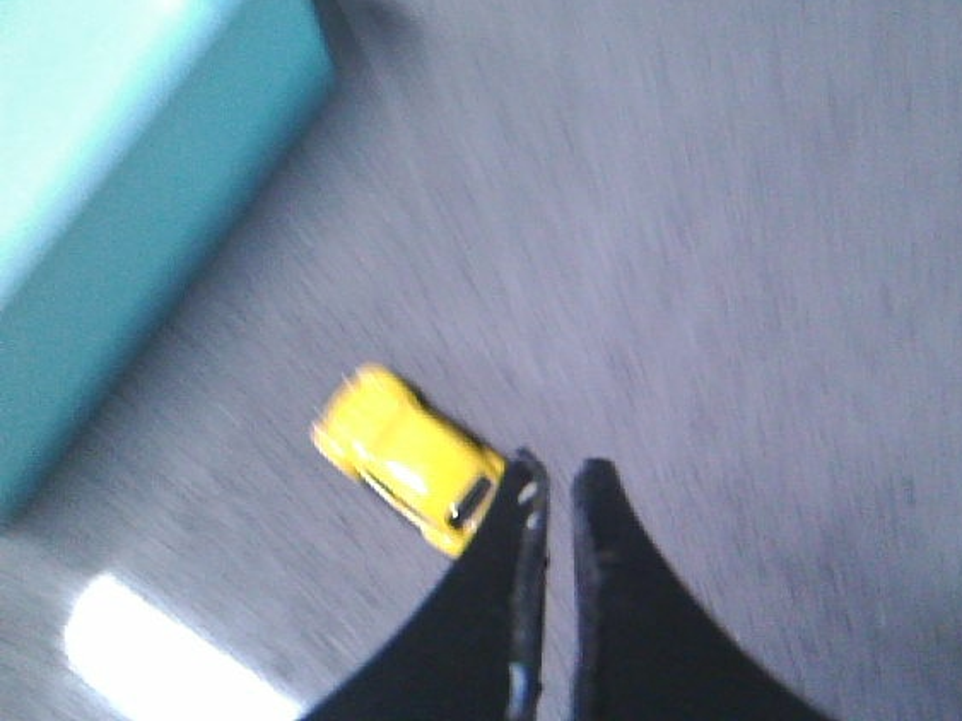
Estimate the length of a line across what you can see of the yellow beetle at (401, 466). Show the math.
Actual size: about 4.1 cm
Endpoints: (381, 494), (438, 419)
Size in the image = sqrt((438 - 381)^2 + (494 - 419)^2) = 94 px
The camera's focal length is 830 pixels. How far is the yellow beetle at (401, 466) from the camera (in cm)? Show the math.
Distance = focal length * actual size / size in the image = 830 * 4.1 / 94 = 36.2 cm
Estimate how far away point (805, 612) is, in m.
0.370
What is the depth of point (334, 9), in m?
0.533
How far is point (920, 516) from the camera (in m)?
0.386
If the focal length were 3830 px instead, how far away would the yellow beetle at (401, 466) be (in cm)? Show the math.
Distance = focal length * actual size / size in the image = 3830 * 4.1 / 94 = 167.1 cm
